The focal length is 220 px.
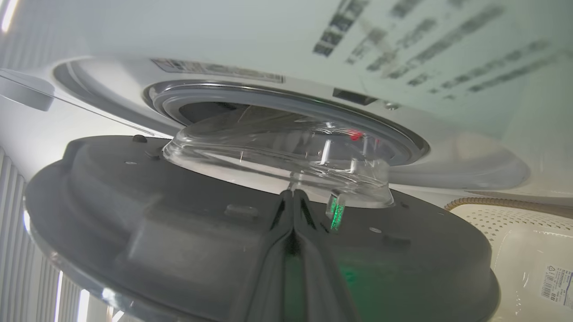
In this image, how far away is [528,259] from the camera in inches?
13.92

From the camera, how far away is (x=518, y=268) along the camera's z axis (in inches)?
14.15

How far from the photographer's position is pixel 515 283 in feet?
1.18

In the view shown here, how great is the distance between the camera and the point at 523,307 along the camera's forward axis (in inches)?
13.73

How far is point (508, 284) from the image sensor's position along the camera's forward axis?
1.190 ft

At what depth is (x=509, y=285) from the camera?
14.25 inches

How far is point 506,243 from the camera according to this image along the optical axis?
1.178ft

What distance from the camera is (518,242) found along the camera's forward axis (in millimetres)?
355
